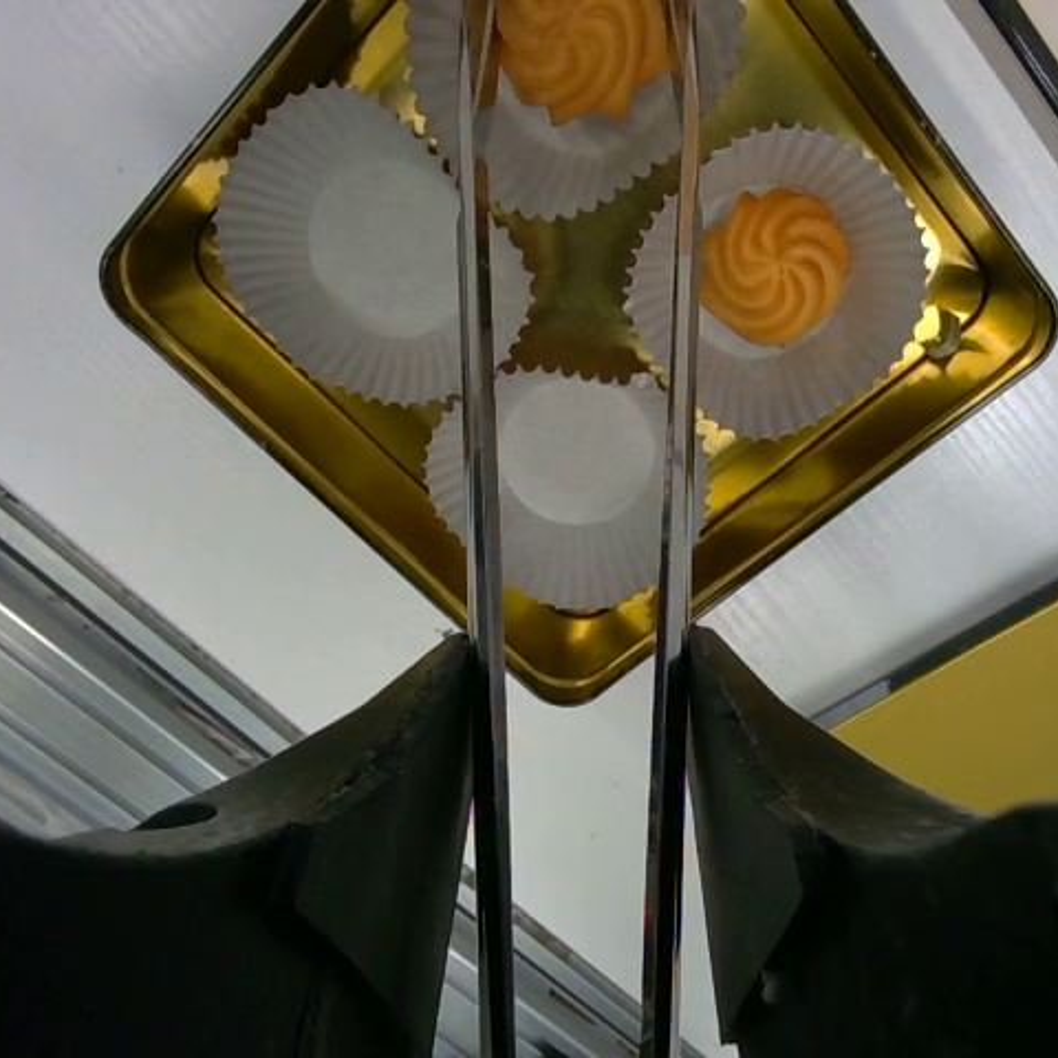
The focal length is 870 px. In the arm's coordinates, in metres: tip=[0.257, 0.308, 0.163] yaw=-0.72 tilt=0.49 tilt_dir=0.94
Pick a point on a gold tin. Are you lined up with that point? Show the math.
Gold tin: at (812, 67)
Going straight down, the gripper lands at: (613, 456)
Error right in the image: about 0.053 m
Error up in the image: about 0.102 m
Image right, in the arm's axes = (cos(yaw), sin(yaw)) = (cos(-0.72), sin(-0.72)) = (0.752, -0.659)
Image up, in the arm's axes = (-sin(yaw), cos(yaw)) = (0.659, 0.752)
Move = error right * image right + error up * image up = 0.053 * (0.752, -0.659) + 0.102 * (0.659, 0.752) = (0.107, 0.042) m
Goal = tip + move = (0.257, 0.308) + (0.107, 0.042) = (0.364, 0.350) m
Distance to move = sqrt(0.107^2 + 0.042^2) = 0.115 m
Lined up (within 0.02 m)? 0.115 >= 0.02, so no
